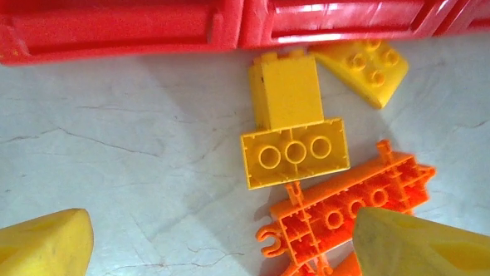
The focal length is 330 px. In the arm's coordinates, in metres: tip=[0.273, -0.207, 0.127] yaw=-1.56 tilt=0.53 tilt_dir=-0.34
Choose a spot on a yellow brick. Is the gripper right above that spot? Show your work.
Yellow brick: at (291, 154)
Where the gripper would land: (185, 168)
Error right in the picture ≈ 0.062 m
Error up in the picture ≈ 0.008 m
Picture right, in the arm's axes = (cos(yaw), sin(yaw)) = (cos(-1.56), sin(-1.56)) = (0.011, -1.000)
Picture up, in the arm's axes = (-sin(yaw), cos(yaw)) = (1.000, 0.011)
Move = error right × picture right + error up × picture up = 0.062 × (0.011, -1.000) + 0.008 × (1.000, 0.011) = (0.009, -0.062) m
New position = tip + move = (0.273, -0.207) + (0.009, -0.062) = (0.282, -0.269) m
Distance to move = √(0.009² + (-0.062)²) = 0.063 m
Lined up (within 0.02 m)? 0.063 ≥ 0.02, so no
